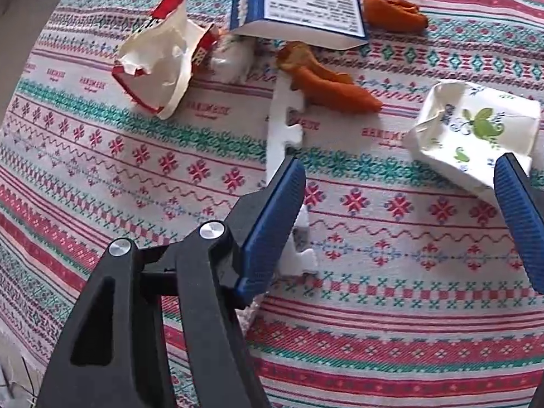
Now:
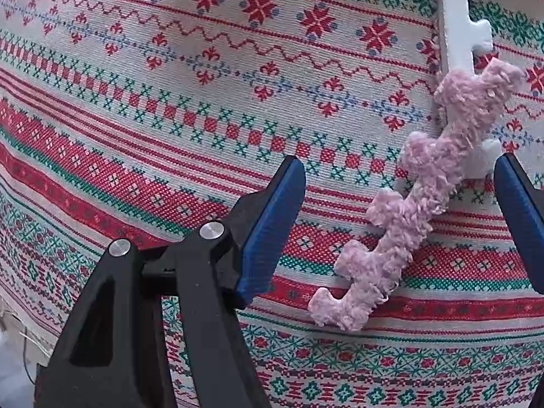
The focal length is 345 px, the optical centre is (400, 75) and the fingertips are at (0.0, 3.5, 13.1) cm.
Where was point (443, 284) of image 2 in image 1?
[290, 354]
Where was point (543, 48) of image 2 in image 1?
[360, 176]
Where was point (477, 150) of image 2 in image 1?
[292, 256]
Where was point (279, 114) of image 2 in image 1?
[178, 228]
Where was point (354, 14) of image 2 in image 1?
[220, 165]
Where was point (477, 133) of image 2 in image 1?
[294, 243]
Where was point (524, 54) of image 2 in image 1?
[341, 184]
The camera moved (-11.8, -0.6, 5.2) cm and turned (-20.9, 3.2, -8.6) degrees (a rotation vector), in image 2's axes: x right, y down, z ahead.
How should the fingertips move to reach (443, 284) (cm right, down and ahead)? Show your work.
Match in image 1: (290, 354)
Lens distortion: too large to triangulate
Estimated depth ~ 14.4 cm
Right of the camera ~ 2.1 cm
Down from the camera ~ 10.1 cm
From the fingertips = (right, down, depth) - fingertips = (2.1, 10.1, 14.4) - (0.0, 3.5, 13.1) = (2.1, 6.6, 1.3) cm
Between the fingers? no
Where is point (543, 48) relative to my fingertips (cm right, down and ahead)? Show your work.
Match in image 1: (360, 176)
Lens distortion: small
Corrected for the turn = (360, 176) rotated by (20.9, -3.2, 8.6) degrees = (337, 40)
Shift in x = 337 - 543 = -206 px
Pixels from centre = 337 - 400 = -63 px
Depth = (focal length * move right - pixels from centre * move ahead) / shift = (345 * (-11.8) - (-63) * 5.2) / (-206) = (-4071 - (-327.6)) / (-206) = -3743.4 / (-206) = 18.2 cm
Right of the camera ~ 8.1 cm
Down from the camera ~ -1.6 cm
From the fingertips = (right, down, depth) - fingertips = (8.1, -1.6, 18.2) - (0.0, 3.5, 13.1) = (8.1, -5.1, 5.1) cm
Between the fingers? no
